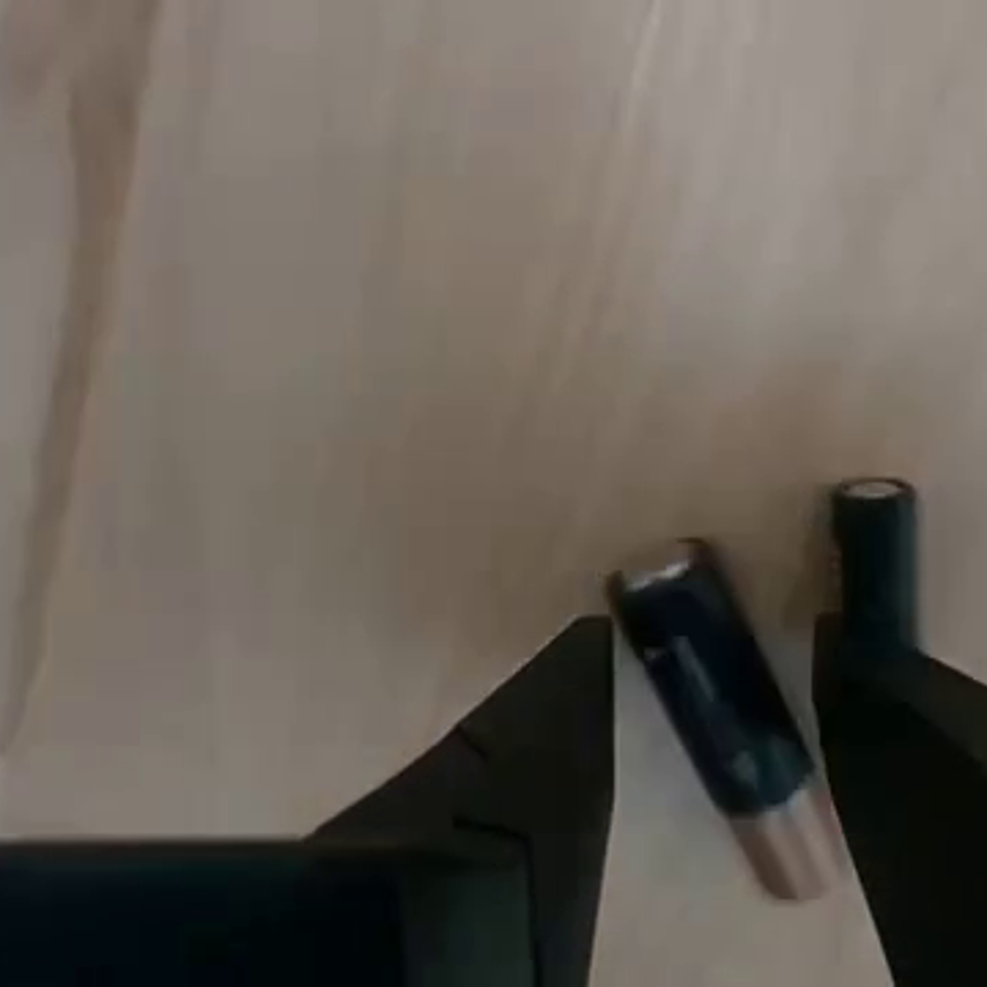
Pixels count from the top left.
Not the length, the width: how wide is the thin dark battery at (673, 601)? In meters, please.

0.013 meters

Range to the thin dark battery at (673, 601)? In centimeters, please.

10.6 centimeters

